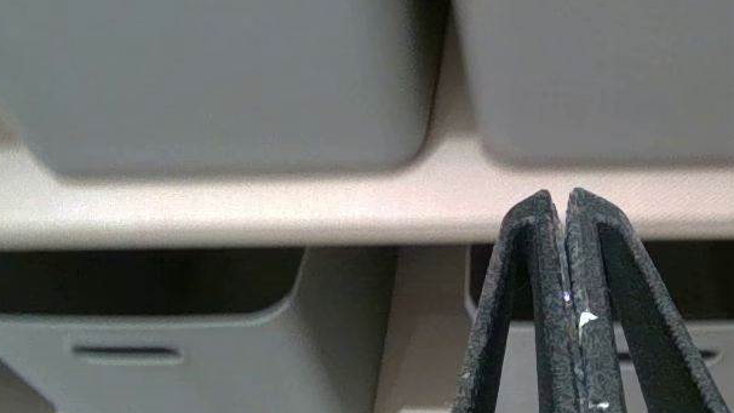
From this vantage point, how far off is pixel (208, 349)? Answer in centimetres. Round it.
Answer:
56 centimetres
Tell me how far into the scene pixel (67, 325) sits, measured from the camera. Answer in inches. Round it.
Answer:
22 inches
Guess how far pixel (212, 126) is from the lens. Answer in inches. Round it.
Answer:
17 inches
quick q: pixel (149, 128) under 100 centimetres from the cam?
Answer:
yes
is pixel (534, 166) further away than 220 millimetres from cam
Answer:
yes
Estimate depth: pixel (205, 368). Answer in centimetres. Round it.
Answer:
59 centimetres
